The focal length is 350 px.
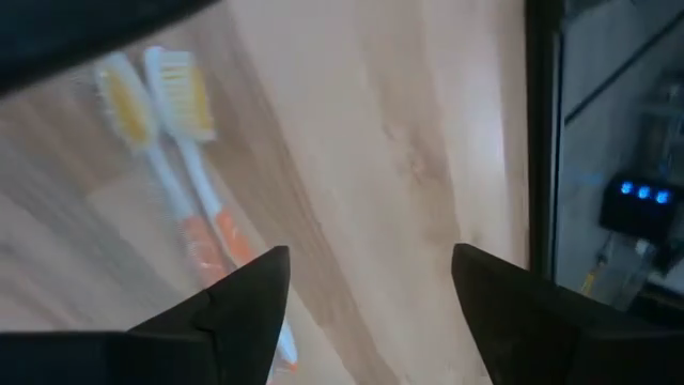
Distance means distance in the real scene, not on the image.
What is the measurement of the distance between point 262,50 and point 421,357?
278mm

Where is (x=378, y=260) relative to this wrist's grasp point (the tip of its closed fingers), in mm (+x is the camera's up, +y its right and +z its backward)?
(-23, 13, -117)

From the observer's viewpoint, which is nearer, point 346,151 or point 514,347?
point 514,347

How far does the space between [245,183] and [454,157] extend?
0.15 m

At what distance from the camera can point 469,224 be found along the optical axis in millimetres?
276

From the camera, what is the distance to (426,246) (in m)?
0.25

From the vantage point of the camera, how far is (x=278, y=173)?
165mm

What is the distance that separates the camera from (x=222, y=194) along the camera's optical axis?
15.2cm

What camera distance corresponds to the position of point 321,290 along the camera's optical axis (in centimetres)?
20.6

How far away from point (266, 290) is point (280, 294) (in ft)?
0.04

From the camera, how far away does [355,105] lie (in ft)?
0.58

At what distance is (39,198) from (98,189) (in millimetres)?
17

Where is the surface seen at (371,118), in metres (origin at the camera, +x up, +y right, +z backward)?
(0.041, 0.015, -0.185)

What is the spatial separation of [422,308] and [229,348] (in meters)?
0.24

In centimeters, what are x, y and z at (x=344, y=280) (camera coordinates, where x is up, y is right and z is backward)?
(-5.3, 0.0, -21.5)

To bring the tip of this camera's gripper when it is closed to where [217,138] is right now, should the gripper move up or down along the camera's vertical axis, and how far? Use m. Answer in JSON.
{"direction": "up", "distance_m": 0.043}

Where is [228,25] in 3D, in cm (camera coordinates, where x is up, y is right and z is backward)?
(6.5, -4.4, -13.1)

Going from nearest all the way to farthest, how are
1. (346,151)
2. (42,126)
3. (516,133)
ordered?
(42,126)
(346,151)
(516,133)

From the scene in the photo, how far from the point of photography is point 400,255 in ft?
0.78

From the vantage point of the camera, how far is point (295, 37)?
0.484 ft

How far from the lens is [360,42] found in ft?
0.55

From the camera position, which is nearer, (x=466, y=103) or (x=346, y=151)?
(x=346, y=151)

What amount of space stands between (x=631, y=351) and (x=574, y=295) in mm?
23

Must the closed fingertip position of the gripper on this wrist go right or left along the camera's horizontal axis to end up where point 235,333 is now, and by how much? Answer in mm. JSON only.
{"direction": "left", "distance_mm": 31}

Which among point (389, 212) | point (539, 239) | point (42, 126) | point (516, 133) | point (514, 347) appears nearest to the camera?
point (514, 347)

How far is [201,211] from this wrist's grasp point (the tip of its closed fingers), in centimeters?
8.3
